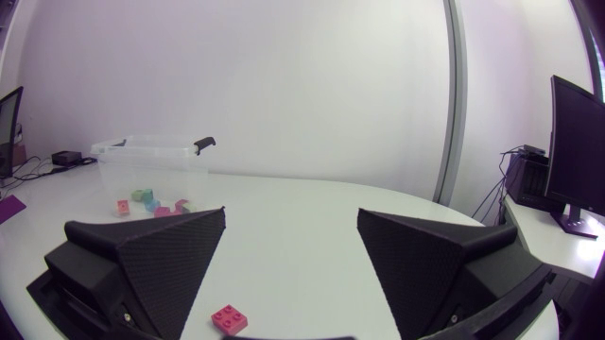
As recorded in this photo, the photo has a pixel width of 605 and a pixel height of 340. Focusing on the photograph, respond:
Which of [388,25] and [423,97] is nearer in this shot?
[388,25]

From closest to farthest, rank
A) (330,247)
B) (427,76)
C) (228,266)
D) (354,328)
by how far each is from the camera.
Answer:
1. (354,328)
2. (228,266)
3. (330,247)
4. (427,76)

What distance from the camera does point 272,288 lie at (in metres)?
0.276

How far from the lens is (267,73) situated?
0.726 m

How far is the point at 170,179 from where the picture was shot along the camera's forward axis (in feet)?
1.182

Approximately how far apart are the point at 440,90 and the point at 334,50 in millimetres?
513

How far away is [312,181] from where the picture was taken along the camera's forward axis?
0.789m

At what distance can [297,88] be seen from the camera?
0.744 metres

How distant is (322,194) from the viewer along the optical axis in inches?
26.47

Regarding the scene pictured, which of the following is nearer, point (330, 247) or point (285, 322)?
point (285, 322)

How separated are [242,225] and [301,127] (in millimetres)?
444

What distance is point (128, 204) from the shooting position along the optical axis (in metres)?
0.376

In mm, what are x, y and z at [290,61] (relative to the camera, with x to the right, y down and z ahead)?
(-12, -350, 718)

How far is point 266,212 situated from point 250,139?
1.143 ft

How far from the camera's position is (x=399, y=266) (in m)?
0.064

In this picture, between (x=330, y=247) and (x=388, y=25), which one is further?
(x=388, y=25)

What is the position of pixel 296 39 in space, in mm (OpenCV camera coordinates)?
(9, -436, 696)

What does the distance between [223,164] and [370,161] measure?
578 mm

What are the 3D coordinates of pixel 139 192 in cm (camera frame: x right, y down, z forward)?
(-32.6, 7.0, 36.5)

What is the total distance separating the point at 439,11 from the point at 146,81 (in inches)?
53.03

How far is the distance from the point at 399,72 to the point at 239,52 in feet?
2.040

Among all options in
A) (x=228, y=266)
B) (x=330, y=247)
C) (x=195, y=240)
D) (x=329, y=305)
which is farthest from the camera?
(x=330, y=247)

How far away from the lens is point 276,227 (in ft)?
1.500
